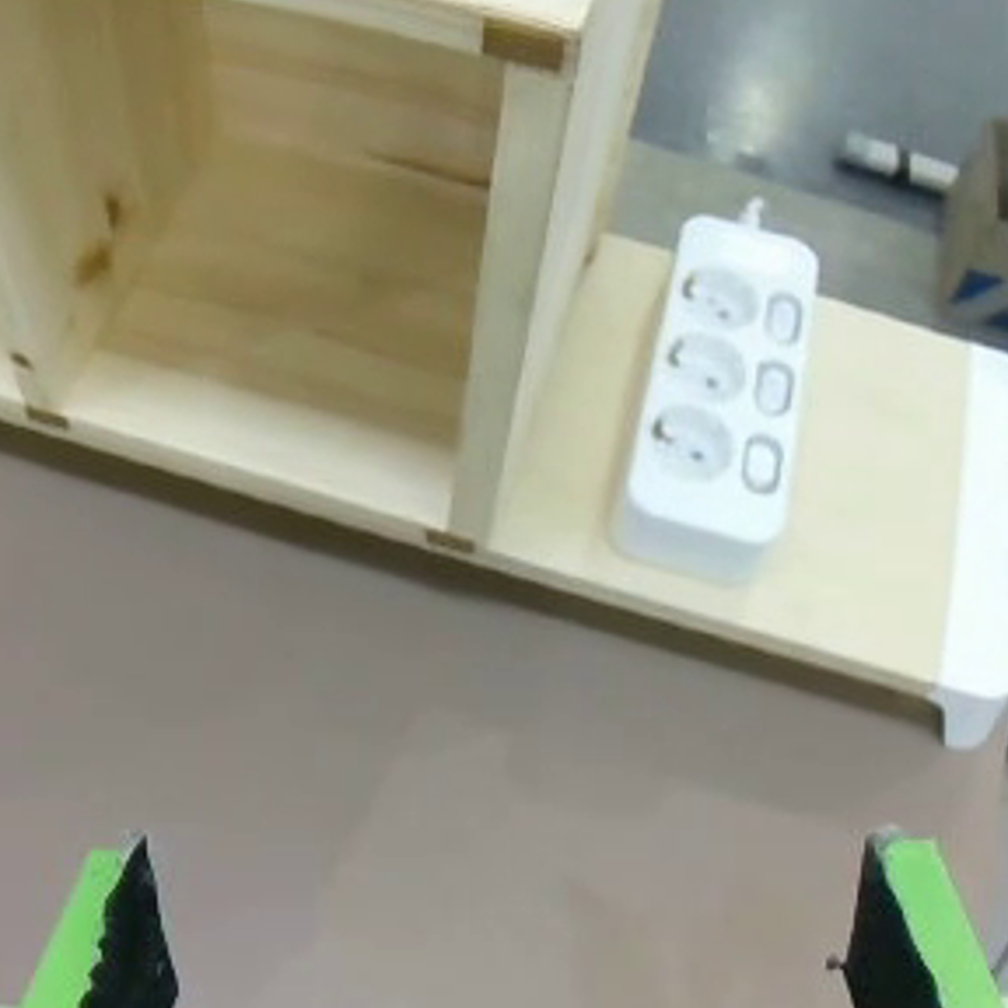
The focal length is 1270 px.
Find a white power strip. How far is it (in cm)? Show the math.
Pixel: (729, 379)
Endpoints: (650, 372), (804, 404)
Apparent span = √((804 − 650)² + (404 − 372)²) = 157 px
True span ≈ 7.0 cm
Depth = focal length × true span ÷ apparent span = 1270 × 7.0 ÷ 157 = 56.6 cm
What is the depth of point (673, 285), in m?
0.581
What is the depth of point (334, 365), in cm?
56.0
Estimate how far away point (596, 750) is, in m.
0.558
